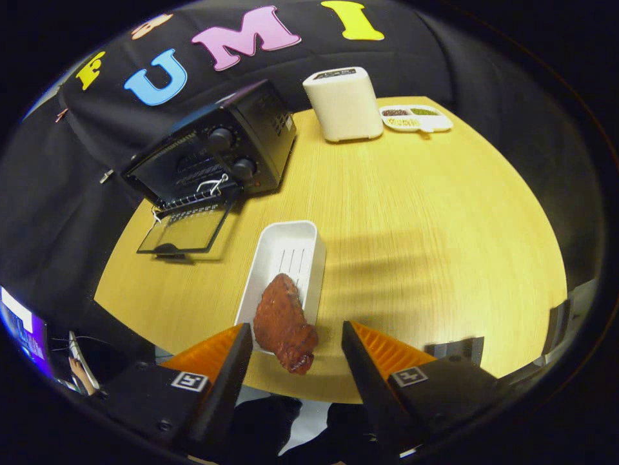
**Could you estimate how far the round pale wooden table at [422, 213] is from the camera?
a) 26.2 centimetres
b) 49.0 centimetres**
a

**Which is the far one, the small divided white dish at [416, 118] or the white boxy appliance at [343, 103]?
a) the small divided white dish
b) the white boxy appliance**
a

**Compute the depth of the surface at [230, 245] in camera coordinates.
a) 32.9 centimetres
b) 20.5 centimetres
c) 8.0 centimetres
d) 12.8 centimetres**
a

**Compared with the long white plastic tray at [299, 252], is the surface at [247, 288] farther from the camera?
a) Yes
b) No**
b

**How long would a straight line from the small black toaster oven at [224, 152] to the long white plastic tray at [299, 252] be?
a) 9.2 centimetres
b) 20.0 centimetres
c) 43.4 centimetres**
b

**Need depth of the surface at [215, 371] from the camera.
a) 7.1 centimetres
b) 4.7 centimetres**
a

